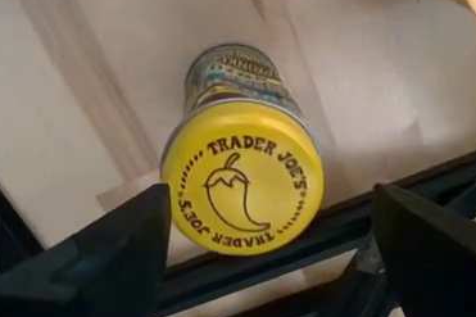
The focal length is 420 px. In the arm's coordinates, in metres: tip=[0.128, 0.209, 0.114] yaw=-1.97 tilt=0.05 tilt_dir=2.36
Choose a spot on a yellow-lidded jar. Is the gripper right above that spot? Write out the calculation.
Yellow-lidded jar: at (241, 179)
Where the gripper would land: (275, 190)
Error right in the picture ≈ -0.010 m
Error up in the picture ≈ 0.003 m
Picture right, in the arm's axes = (cos(yaw), sin(yaw)) = (cos(-1.97), sin(-1.97)) = (-0.389, -0.921)
Picture up, in the arm's axes = (-sin(yaw), cos(yaw)) = (0.921, -0.389)
Move = error right × picture right + error up × picture up = -0.010 × (-0.389, -0.921) + 0.003 × (0.921, -0.389) = (0.007, 0.008) m
Goal = tip + move = (0.128, 0.209) + (0.007, 0.008) = (0.135, 0.217) m
Length of the move = √(0.007² + 0.008²) = 0.011 m
Lined up (within 0.02 m)? 0.011 < 0.02, so yes
